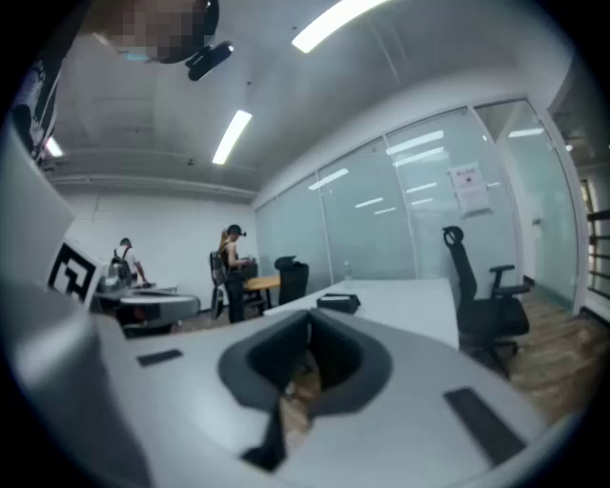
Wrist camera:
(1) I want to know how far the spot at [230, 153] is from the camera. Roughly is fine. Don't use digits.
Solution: two hundred fifty-seven centimetres
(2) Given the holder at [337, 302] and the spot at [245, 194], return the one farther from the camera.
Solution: the spot at [245, 194]
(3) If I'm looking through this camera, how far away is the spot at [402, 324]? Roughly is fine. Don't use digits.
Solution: forty-nine centimetres
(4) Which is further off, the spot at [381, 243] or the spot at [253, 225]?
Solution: the spot at [253, 225]
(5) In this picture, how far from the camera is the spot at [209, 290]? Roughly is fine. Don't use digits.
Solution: two hundred sixty-seven centimetres
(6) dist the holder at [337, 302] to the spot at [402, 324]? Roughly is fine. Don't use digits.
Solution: thirty-two centimetres
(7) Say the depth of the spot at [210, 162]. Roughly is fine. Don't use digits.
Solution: two hundred fifty-seven centimetres
